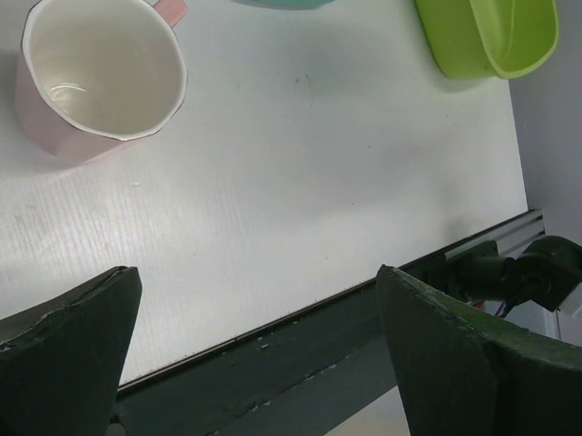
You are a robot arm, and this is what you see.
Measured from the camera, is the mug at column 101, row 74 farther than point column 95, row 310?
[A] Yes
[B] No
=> [A] Yes
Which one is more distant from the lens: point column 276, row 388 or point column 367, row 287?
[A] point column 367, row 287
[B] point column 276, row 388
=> [A] point column 367, row 287
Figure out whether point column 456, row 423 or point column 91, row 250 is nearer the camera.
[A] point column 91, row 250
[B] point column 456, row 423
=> [B] point column 456, row 423
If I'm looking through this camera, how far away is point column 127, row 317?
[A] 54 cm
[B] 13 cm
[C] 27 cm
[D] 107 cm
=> [B] 13 cm
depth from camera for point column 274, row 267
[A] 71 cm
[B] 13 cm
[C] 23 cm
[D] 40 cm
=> [D] 40 cm
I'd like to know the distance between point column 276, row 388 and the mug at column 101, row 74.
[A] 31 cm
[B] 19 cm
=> [A] 31 cm
